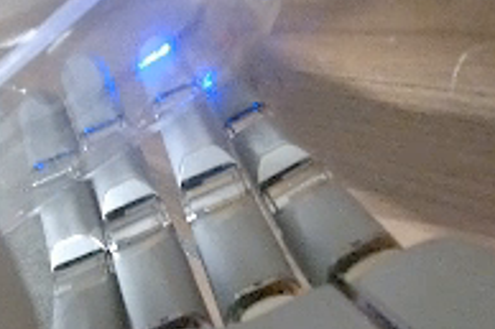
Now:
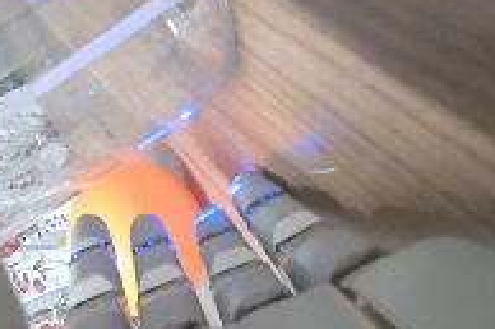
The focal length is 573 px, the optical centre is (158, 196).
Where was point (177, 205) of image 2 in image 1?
out of view
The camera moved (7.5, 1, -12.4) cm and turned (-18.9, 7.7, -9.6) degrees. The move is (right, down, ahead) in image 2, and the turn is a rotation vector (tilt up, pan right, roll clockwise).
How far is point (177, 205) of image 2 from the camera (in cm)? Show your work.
Match in image 1: out of view, so can't triangulate
Estimated depth ~ 27.7 cm
